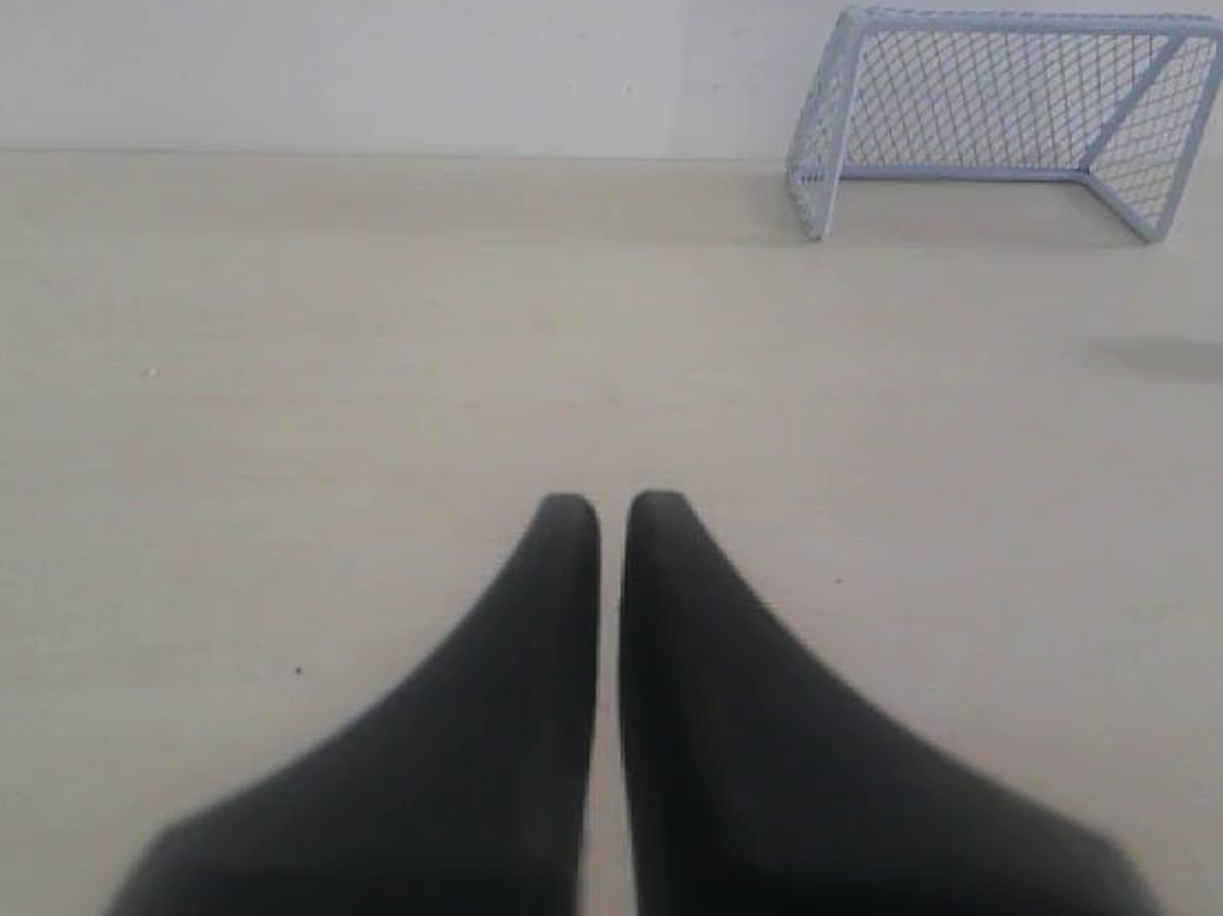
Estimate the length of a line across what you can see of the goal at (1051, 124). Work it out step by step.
Physical size ≈ 22.7 cm
Edges: (797, 123), (1206, 125)
Size in pixels = √((1206 − 797)² + (125 − 123)²) = 409 px
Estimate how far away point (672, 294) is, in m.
0.564
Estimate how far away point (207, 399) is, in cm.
47.4
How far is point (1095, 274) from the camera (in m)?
0.594
